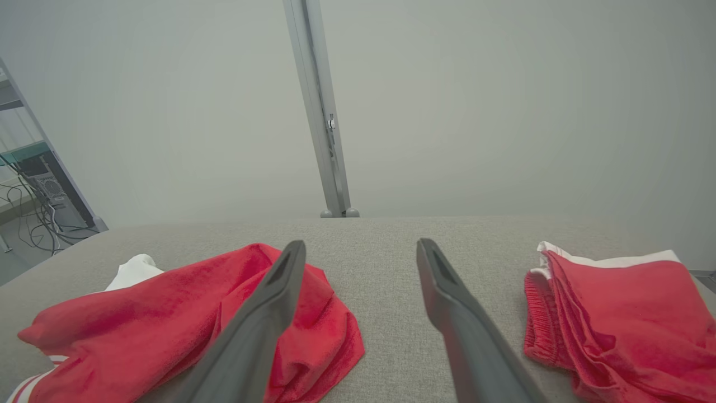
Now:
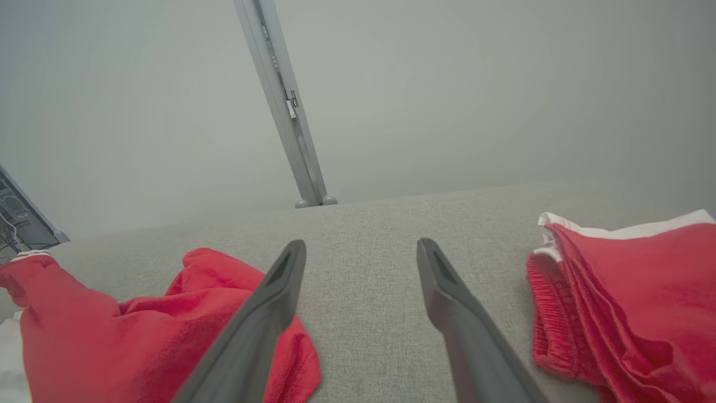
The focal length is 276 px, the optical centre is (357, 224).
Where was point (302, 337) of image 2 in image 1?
[348, 319]
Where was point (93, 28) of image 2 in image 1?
[161, 42]
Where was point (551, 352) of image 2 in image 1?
[536, 343]
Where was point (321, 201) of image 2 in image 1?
[344, 213]
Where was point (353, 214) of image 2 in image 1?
[381, 228]
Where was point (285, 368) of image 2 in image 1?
[337, 339]
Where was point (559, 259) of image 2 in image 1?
[549, 278]
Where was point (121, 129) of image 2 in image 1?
[173, 131]
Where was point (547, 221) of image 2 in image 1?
[543, 248]
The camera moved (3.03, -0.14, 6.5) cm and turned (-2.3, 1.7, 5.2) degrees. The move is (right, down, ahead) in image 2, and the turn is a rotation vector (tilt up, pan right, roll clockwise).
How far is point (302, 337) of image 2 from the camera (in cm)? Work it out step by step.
Match in image 1: (348, 319)
Lens distortion: small
With the camera's turn undone = (348, 319) rotated by (2.3, -1.7, -5.2) degrees = (348, 308)
Disparity in x = 348 - 302 = 46 px
Pixels from centre = 348 - 357 = -9 px
Depth = (focal length × move right - pixels from centre × move ahead) / disparity = (276 × 3.03 - (-9) × 6.5) / 46 = (836.28 - (-58.5)) / 46 = 894.78 / 46 = 19.5 cm
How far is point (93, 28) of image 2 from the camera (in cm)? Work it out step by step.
Match in image 1: (161, 42)
Lens distortion: too large to triangulate
Estimated depth ≈ 56.9 cm
